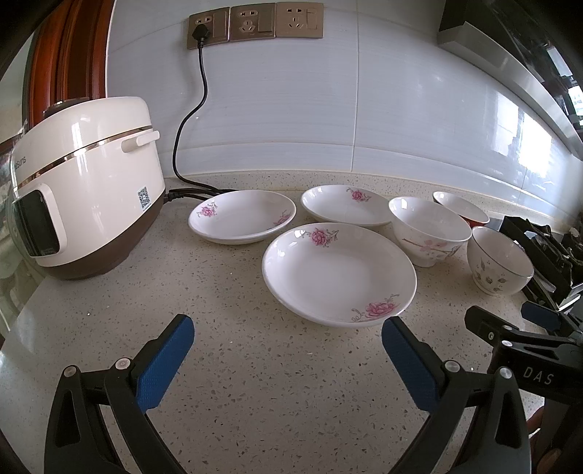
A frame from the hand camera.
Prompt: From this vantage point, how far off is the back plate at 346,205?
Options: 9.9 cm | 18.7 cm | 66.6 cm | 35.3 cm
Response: 35.3 cm

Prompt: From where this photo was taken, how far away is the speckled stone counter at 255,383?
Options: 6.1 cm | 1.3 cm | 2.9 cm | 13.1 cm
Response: 13.1 cm

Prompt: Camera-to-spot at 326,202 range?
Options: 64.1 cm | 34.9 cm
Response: 34.9 cm

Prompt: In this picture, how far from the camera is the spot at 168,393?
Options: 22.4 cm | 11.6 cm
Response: 11.6 cm

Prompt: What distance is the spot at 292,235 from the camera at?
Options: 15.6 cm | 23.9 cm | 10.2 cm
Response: 23.9 cm

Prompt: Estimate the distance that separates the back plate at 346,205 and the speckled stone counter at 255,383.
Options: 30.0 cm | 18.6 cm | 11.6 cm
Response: 30.0 cm

